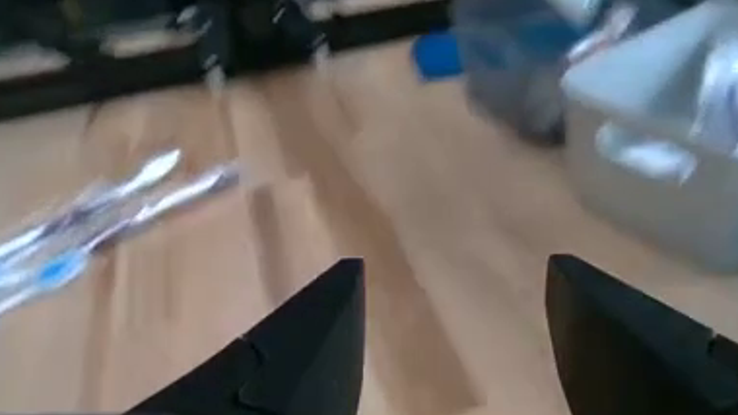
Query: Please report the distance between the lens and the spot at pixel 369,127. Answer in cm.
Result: 51.7
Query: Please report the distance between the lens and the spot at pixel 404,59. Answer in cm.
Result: 62.5
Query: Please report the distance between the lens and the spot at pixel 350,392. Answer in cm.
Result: 9.2
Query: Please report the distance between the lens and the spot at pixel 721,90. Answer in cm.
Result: 39.5
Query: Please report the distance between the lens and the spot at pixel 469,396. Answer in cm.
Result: 29.3
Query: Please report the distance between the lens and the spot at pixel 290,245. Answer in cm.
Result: 40.1
